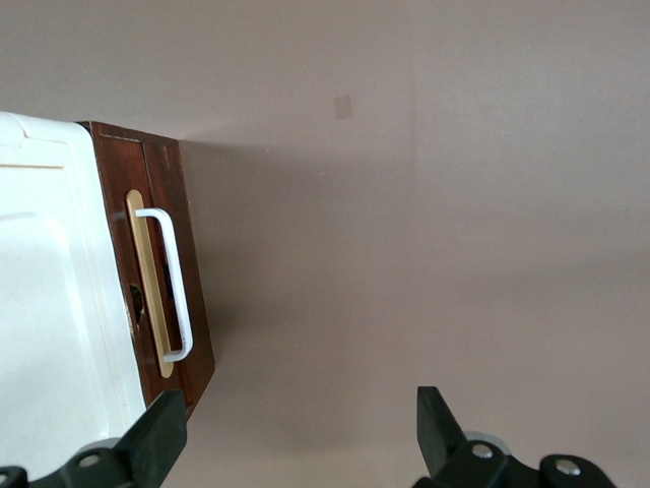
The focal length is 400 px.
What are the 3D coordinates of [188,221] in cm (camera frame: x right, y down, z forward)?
(-19.7, -4.0, 55.5)

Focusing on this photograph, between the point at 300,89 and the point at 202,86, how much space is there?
13.1 cm

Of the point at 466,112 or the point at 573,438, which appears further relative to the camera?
the point at 573,438

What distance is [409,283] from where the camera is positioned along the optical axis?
1.937ft

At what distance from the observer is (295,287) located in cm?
59.0

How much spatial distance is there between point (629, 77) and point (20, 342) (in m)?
0.728

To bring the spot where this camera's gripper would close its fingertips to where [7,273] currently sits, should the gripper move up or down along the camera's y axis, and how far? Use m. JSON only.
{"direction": "up", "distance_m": 0.037}

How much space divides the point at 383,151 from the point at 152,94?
0.323 meters

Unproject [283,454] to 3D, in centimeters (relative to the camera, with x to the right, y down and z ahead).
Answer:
(-7.3, 34.2, 65.3)

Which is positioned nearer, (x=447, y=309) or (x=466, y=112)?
(x=466, y=112)

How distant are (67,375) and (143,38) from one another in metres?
0.436

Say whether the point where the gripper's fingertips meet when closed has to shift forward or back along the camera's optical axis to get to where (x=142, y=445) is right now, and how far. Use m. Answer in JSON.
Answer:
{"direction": "back", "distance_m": 0.051}

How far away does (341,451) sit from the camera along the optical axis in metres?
0.652

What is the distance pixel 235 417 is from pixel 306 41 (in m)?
0.573

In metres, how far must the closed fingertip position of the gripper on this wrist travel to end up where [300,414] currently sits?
0.520

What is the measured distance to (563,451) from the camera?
2.153 feet

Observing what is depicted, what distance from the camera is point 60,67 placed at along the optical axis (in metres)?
0.521

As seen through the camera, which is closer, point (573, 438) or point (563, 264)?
point (563, 264)

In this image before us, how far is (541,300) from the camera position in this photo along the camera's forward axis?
59.8 cm

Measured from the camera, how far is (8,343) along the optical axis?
24.5cm

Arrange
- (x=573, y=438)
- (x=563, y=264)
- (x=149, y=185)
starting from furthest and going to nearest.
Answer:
(x=573, y=438) > (x=563, y=264) > (x=149, y=185)

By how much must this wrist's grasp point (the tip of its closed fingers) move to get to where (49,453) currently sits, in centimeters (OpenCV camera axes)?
(-18.0, 8.8, 10.7)

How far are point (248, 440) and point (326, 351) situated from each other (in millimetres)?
206

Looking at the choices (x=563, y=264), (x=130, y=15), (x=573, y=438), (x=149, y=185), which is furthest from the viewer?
(x=573, y=438)

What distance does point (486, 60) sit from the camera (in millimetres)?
524

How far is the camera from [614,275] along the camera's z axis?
591 mm

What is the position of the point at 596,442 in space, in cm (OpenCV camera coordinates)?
(44.8, 32.2, 65.3)
